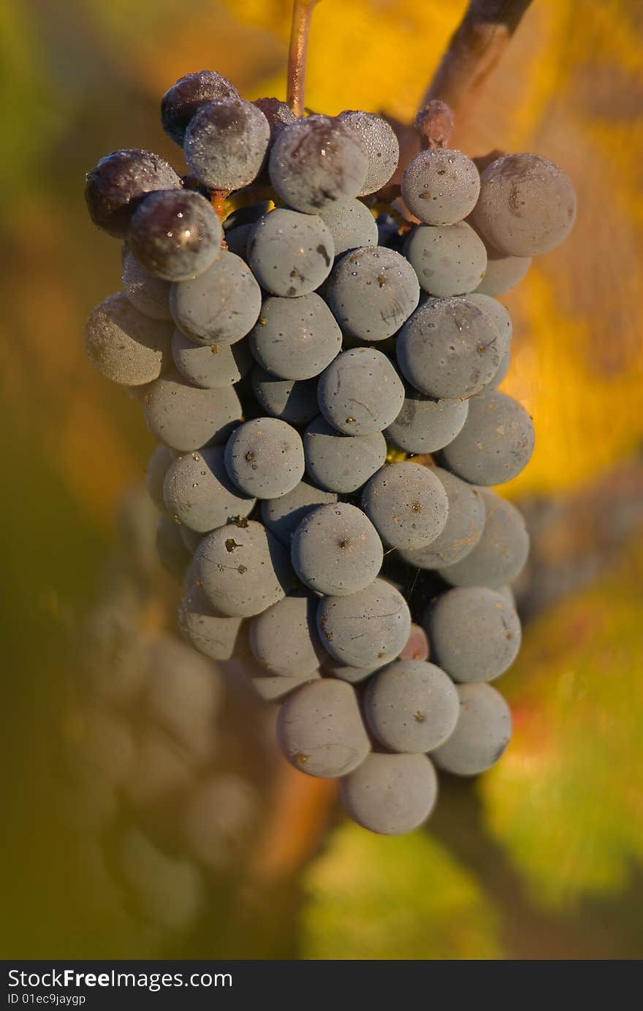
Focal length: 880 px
Can the hand, opened 3 centimeters, get around the grape at pixel (524, 205)? Answer yes or no.
Answer:
yes
Give me the range from the camera to the grape at pixel (524, 205).
Answer:
13.9 centimeters
